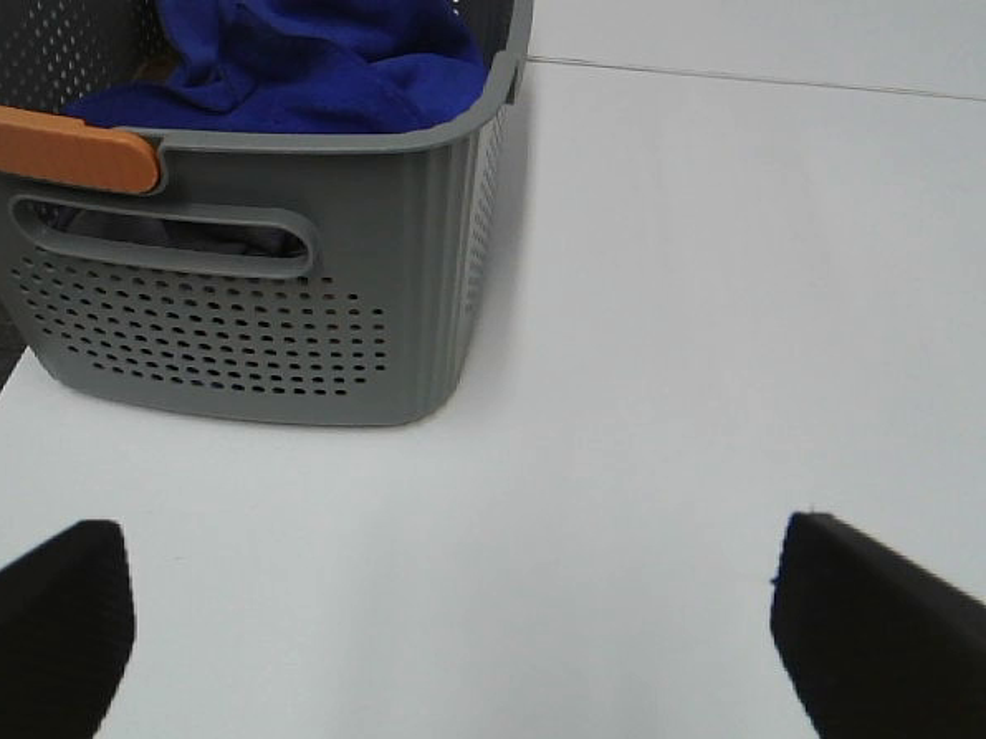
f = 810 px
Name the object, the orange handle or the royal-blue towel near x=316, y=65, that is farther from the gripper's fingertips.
the royal-blue towel
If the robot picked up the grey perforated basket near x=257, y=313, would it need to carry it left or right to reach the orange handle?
left
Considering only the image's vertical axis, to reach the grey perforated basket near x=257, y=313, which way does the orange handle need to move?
down
